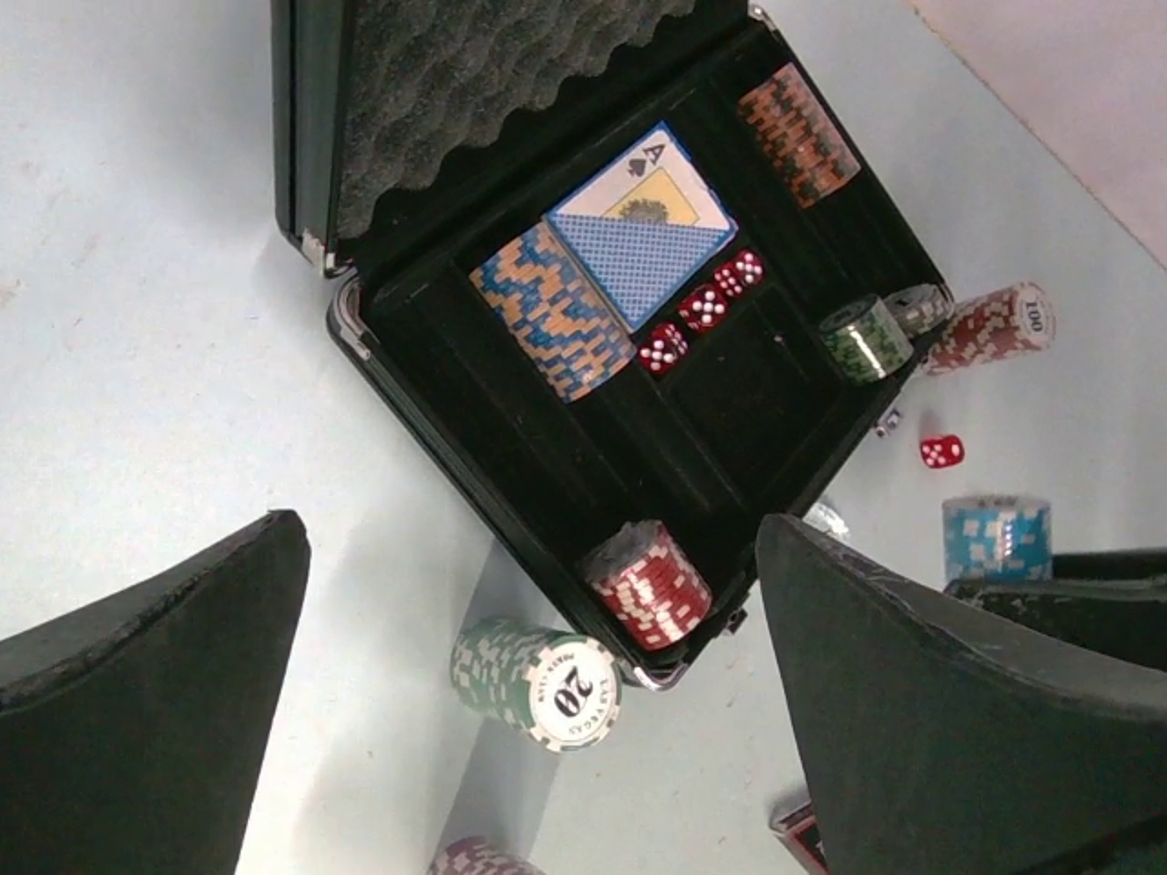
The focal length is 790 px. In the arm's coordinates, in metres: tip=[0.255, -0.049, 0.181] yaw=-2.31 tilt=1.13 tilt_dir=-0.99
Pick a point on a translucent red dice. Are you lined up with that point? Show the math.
Translucent red dice: at (664, 347)
Where the gripper would land if it went straight down: (320, 560)
Offset right in the image ≈ 0.143 m
Offset up in the image ≈ 0.097 m
Image right, in the arm's axes = (cos(yaw), sin(yaw)) = (cos(-2.31), sin(-2.31)) = (-0.674, -0.739)
Image up, in the arm's axes = (-sin(yaw), cos(yaw)) = (0.739, -0.674)
Move = offset right · image right + offset up · image up = 0.143 · (-0.674, -0.739) + 0.097 · (0.739, -0.674) = (-0.025, -0.171) m
New position = tip + move = (0.255, -0.049) + (-0.025, -0.171) = (0.230, -0.220) m
Distance to move = √((-0.025)² + (-0.171)²) = 0.173 m
Lined up (within 0.02 m)? 0.173 ≥ 0.02, so no
